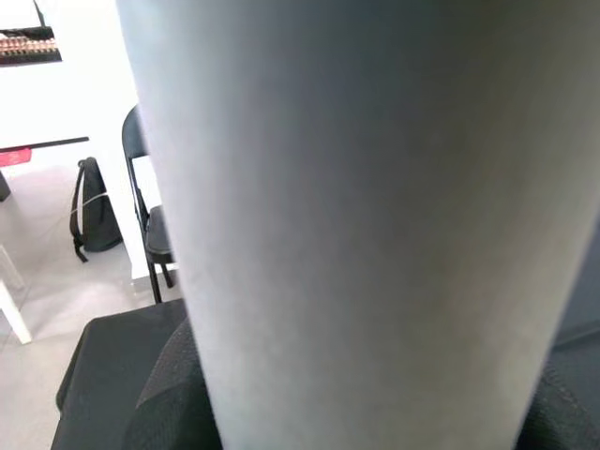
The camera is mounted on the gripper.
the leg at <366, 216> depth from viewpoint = 4.3 cm
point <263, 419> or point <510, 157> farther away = Point <263, 419>
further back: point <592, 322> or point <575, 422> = Point <592, 322>
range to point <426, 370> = 5.2 cm
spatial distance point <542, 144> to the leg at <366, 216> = 2.0 cm
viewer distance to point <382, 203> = 4.3 cm
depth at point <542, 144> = 4.1 cm
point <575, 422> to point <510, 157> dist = 4.8 cm
